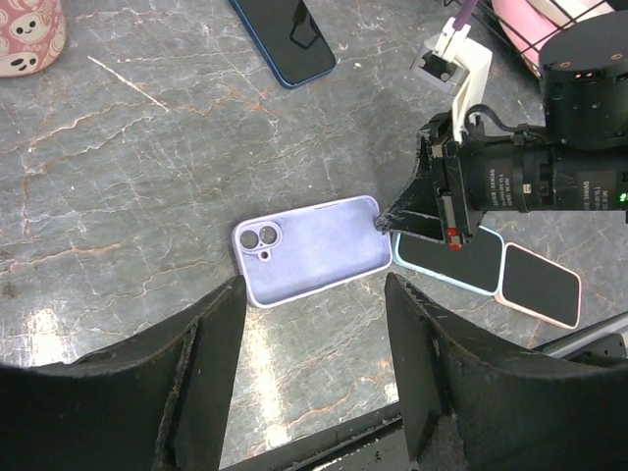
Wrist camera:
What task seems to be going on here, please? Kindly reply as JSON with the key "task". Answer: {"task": "handling a phone case on a table with phones nearby"}
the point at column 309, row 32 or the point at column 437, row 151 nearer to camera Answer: the point at column 437, row 151
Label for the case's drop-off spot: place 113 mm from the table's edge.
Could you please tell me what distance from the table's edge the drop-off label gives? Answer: 113 mm
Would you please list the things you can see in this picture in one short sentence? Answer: I can see a lavender phone case, some dark phones, a pink patterned container, a pink object by a wire rack and robot grippers on a grey marbled surface.
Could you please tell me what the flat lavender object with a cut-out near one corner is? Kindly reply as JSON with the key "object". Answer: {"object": "phone case"}
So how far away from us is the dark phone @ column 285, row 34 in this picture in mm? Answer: 373mm
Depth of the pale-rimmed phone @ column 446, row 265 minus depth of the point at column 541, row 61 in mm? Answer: 201mm
